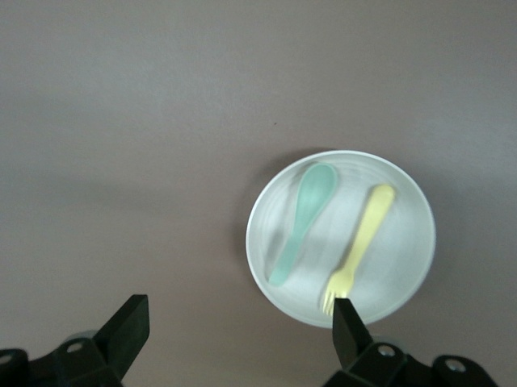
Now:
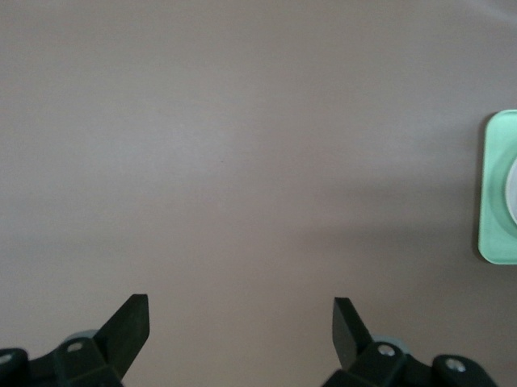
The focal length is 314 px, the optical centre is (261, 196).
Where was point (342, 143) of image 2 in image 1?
[478, 136]
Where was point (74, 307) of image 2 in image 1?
[0, 296]
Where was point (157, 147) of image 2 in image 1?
[173, 73]
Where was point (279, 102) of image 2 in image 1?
[398, 44]
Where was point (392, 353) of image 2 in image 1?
on the gripper
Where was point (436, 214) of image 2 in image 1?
out of view
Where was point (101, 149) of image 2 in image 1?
[77, 55]
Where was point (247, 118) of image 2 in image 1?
[337, 59]
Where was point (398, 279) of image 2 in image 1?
[493, 355]
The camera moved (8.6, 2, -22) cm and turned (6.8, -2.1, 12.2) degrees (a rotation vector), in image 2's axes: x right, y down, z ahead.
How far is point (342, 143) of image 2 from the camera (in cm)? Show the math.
In image 1: (478, 136)
Lens distortion: small
With the camera's turn undone = (478, 136) rotated by (-6.8, 2.1, -12.2) degrees = (476, 127)
Parallax in x = 476 − 342 = 134 px
Pixels from centre = 476 − 261 = 215 px
Depth = (focal length × move right − pixels from centre × move ahead) / parallax = (314 × 8.6 − 215 × (-22)) / 134 = (2700.4 − (-4730)) / 134 = 7430.4 / 134 = 55.5 cm
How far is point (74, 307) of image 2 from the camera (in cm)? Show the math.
In image 1: (0, 296)
Lens distortion: small
With the camera's turn undone = (0, 296) rotated by (-6.8, 2.1, -12.2) degrees = (36, 389)
Parallax in y = 389 − 307 = 82 px
Pixels from centre = 389 − 196 = 193 px
Depth = (focal length × move down − pixels from centre × move ahead) / parallax = (314 × 2 − 193 × (-22)) / 82 = (628 − (-4246)) / 82 = 4874 / 82 = 59.4 cm
